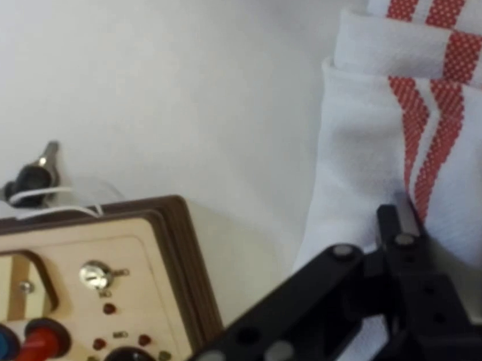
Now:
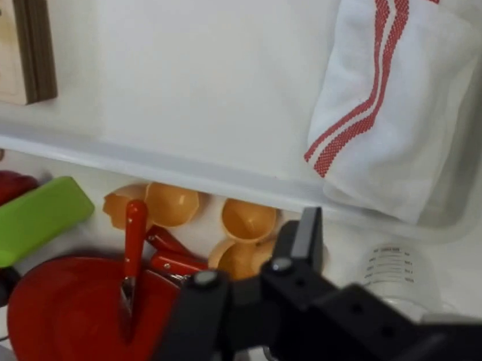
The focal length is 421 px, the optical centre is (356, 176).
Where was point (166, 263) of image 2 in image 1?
out of view
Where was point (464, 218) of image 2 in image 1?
out of view
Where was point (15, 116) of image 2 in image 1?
out of view
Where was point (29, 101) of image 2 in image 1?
out of view
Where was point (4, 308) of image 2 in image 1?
out of view
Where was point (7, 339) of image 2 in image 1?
out of view
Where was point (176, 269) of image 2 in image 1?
out of view
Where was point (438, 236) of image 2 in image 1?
out of view
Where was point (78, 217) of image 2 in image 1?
out of view
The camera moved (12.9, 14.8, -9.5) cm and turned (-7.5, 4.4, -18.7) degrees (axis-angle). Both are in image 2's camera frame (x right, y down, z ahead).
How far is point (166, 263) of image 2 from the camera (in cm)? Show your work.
In image 1: out of view, so can't triangulate
Depth ≈ 39.5 cm
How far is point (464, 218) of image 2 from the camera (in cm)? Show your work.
In image 1: out of view, so can't triangulate
Depth ≈ 33.8 cm
